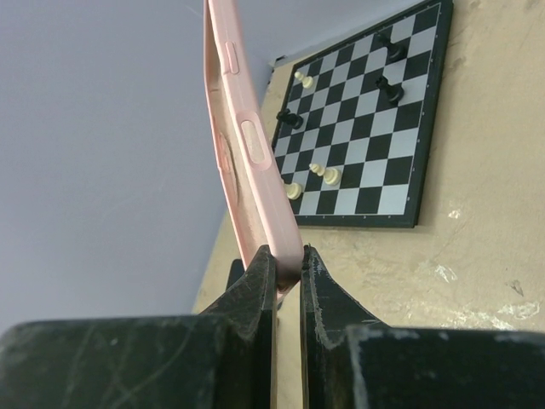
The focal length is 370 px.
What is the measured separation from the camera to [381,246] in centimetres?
43.3

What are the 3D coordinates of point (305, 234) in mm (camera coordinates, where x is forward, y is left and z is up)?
(547, -49, -45)

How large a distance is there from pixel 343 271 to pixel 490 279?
17.8 centimetres

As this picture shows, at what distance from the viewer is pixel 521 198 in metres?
0.326

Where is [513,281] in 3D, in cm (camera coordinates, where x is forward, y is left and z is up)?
(30.9, -21.1, -6.7)

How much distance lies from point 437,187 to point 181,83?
0.558 metres

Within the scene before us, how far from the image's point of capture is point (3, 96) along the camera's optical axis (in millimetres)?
607

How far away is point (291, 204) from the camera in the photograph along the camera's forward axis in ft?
1.846

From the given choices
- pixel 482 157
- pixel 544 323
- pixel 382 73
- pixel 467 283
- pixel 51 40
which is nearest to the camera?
pixel 544 323

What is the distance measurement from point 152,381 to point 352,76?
0.574 metres

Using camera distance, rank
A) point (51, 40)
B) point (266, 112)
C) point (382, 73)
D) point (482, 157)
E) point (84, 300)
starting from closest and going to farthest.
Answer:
point (482, 157) → point (382, 73) → point (51, 40) → point (84, 300) → point (266, 112)

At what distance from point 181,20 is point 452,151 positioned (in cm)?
60.0

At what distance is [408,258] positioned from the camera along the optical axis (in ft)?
1.307

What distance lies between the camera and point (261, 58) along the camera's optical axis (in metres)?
0.846

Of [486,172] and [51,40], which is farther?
[51,40]

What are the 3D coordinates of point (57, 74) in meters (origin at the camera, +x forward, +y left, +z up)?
(0.643, 0.363, 0.219)

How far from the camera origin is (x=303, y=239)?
0.546 meters

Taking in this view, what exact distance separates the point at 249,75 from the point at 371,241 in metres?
0.339

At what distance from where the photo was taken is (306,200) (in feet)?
1.762

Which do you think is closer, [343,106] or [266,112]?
[343,106]

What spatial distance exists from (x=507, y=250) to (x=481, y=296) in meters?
0.048

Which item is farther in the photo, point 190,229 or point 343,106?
point 190,229

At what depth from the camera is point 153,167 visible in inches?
29.17
